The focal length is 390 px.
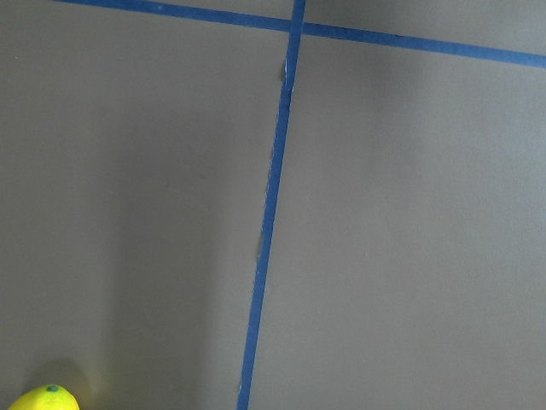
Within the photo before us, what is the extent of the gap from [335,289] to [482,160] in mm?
171

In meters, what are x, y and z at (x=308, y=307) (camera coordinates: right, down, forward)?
(0.031, 0.092, 0.352)

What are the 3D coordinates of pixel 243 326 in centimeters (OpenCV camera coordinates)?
(-2.7, 11.0, 35.3)

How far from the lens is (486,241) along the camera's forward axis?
34.8 cm

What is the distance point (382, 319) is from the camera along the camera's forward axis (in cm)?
35.2

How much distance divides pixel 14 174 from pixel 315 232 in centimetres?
27.1

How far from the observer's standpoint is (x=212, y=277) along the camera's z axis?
0.35 m

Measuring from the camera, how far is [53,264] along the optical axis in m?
0.35

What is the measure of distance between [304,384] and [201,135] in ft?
0.79

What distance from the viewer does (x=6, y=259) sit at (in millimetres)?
352

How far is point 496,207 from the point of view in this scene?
13.62 inches

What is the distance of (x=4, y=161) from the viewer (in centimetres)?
34.7

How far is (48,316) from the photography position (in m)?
0.35

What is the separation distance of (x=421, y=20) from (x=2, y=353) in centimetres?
47.5

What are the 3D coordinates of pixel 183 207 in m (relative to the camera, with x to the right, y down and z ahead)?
(-0.080, 0.004, 0.348)

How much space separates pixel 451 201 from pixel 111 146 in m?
0.30

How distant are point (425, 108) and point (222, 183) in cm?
18.8

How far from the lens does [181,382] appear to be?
356 mm
